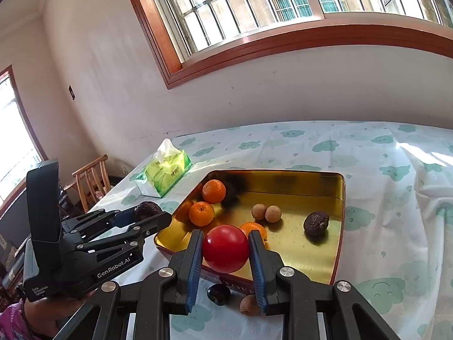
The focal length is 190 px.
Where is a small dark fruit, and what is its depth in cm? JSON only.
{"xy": [218, 294], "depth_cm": 19.5}
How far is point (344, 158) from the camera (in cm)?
33.3
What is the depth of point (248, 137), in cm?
55.4
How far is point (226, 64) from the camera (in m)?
0.64
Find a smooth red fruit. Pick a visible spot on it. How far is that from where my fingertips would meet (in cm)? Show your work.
Where the fingertips would meet: at (226, 239), depth: about 12.9 cm
Smooth red fruit: at (225, 249), depth: about 10.5 cm
Ahead = object depth - fingertip depth = 10.5 - 12.9 = -2.4 cm
Right of the fingertips: about -0.1 cm
Down from the fingertips: about -0.1 cm
Straight-line distance = sqrt(ahead^2 + right^2 + down^2) = sqrt((-2.4)^2 + (-0.1)^2 + (-0.1)^2) = 2.4 cm
